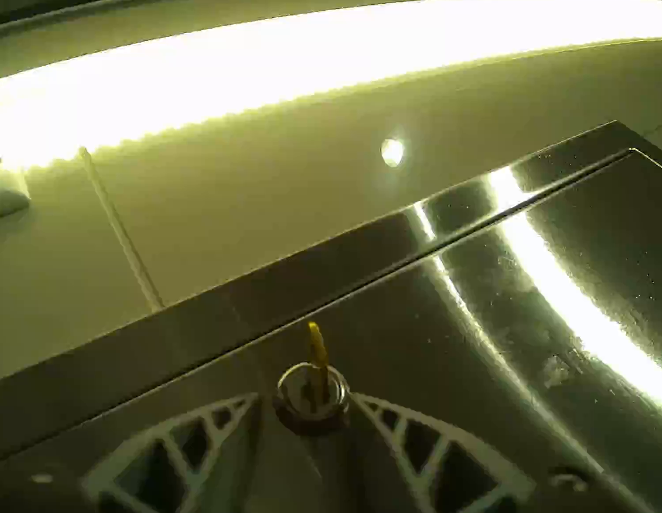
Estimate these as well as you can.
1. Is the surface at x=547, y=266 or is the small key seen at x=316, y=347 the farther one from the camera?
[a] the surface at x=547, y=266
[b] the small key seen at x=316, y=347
a
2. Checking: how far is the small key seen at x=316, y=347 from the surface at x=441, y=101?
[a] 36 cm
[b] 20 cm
b
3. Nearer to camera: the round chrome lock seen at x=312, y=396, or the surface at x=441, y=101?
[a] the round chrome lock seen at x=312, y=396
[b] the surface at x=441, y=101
a
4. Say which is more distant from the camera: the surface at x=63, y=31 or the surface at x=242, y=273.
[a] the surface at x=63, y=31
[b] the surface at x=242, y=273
a
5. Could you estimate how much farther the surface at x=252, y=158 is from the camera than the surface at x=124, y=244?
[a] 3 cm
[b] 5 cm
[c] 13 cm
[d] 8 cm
b
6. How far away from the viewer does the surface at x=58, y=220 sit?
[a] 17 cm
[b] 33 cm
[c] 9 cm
a
